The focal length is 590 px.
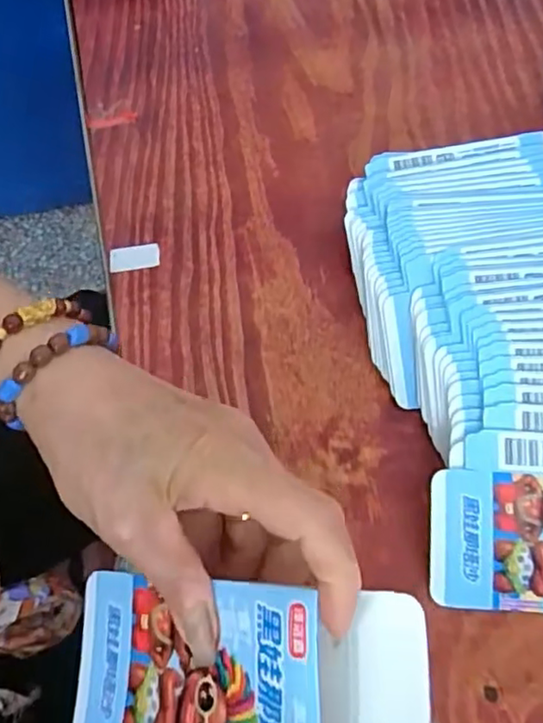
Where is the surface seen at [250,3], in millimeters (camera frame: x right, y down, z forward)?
(-18, -306, 451)

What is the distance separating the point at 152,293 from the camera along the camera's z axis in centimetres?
36.7

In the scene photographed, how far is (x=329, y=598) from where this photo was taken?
0.731ft

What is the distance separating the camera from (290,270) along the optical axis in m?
0.38

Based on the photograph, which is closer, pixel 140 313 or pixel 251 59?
pixel 140 313

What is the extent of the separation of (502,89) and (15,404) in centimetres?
41.2

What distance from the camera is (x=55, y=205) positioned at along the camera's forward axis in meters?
0.83

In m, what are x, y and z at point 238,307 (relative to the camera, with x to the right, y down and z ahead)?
(-0.022, -0.037, 0.365)

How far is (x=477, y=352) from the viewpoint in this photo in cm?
32.2

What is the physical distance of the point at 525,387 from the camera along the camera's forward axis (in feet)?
1.04

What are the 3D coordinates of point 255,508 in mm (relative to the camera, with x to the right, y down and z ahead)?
(-7, 47, 215)

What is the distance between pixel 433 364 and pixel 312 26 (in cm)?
30.0

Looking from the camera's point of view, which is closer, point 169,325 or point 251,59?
point 169,325

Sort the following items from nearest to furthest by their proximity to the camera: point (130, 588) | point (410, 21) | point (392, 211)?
point (130, 588) < point (392, 211) < point (410, 21)

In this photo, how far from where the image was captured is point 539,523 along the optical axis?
313mm

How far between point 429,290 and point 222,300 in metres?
0.12

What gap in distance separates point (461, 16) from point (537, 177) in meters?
0.20

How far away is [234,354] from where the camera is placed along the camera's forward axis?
14.11 inches

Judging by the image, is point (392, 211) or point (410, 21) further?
point (410, 21)

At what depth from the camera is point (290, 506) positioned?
0.702ft

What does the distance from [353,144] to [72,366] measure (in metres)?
0.28

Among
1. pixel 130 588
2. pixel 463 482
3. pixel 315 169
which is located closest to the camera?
pixel 130 588

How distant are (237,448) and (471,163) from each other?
250 mm
